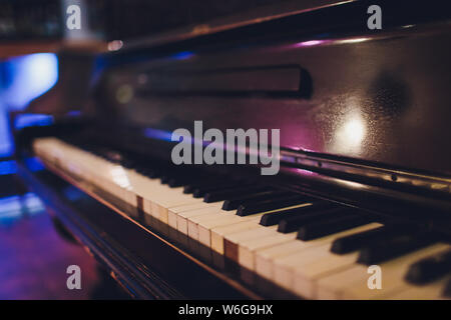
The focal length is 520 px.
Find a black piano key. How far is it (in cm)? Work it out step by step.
Location: (395, 247)
Edge pixels: (357, 259), (436, 236)
Apparent size = √((436 − 357)² + (259 − 236)²) = 82 px
True size ≈ 7.5 cm
Depth = focal length × true size / apparent size = 520 × 7.5 / 82 = 47.6 cm
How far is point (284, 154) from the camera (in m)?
0.66
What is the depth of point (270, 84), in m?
0.69
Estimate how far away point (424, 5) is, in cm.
53.2
